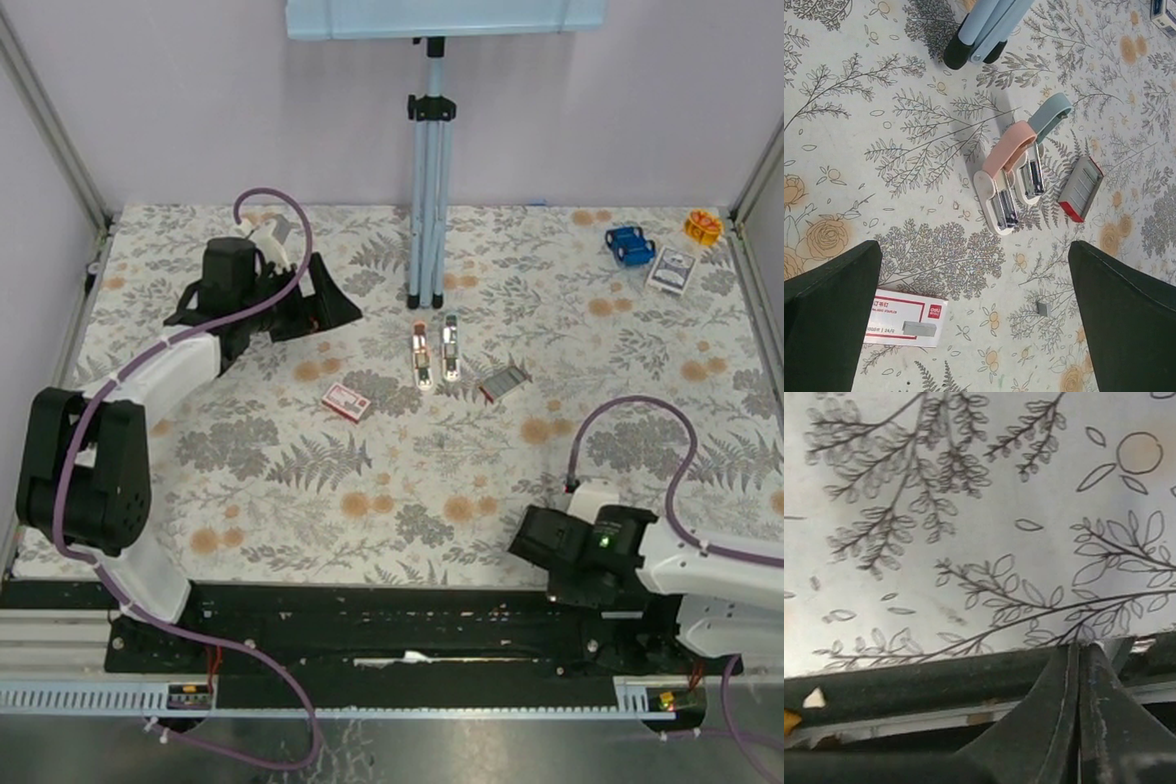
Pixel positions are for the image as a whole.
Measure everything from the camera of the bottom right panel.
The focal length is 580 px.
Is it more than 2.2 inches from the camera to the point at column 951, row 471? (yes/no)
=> yes
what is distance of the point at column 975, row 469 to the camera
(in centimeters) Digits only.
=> 11.9
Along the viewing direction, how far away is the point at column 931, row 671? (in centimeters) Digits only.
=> 16.9
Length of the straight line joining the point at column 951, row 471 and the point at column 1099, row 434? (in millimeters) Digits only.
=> 31
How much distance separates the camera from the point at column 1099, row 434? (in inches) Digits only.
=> 4.4
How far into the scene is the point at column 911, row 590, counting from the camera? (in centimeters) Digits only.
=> 13.7
